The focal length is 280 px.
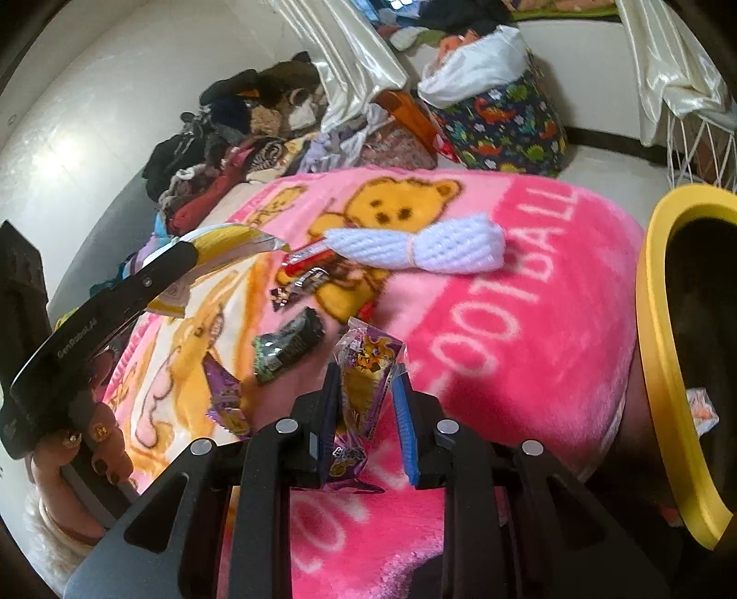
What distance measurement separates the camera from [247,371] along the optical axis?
0.255 metres

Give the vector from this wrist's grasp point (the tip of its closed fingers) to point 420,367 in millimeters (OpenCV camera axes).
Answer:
(35, 7, 54)

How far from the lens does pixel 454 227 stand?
7.28 inches

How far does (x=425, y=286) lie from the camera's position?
22.5 cm

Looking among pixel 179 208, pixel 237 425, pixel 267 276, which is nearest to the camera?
pixel 237 425

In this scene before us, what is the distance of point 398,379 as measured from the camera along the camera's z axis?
0.104m

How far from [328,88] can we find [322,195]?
1438 millimetres

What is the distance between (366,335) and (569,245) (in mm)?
178

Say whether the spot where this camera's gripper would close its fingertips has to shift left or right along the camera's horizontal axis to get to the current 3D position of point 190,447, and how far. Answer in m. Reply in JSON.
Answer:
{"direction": "left", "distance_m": 0.053}

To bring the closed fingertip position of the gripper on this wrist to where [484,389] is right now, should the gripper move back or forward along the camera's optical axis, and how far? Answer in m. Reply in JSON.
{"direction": "forward", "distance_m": 0.024}

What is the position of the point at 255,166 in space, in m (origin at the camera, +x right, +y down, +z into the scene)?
(-0.639, -0.782, 1.408)

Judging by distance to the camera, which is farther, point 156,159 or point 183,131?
point 183,131

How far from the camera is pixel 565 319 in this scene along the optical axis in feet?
0.498

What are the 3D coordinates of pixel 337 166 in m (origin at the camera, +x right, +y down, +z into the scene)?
(-0.133, -0.625, 1.191)

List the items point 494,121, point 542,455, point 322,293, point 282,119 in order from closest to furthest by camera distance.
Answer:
1. point 542,455
2. point 322,293
3. point 494,121
4. point 282,119

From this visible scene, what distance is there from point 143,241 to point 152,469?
188.2 centimetres

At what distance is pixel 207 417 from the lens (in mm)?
241

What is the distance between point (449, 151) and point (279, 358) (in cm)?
147.1

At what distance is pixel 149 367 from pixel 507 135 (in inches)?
49.98

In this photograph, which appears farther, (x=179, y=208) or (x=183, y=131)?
(x=183, y=131)

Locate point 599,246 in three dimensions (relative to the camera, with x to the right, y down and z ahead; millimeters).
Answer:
(185, -44, 164)

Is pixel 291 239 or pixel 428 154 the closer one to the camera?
pixel 291 239

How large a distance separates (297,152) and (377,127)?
526 mm

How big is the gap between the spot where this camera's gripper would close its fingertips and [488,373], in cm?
7.9

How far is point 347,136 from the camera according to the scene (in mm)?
1158

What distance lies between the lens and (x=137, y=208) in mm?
1411

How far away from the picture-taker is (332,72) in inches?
48.93
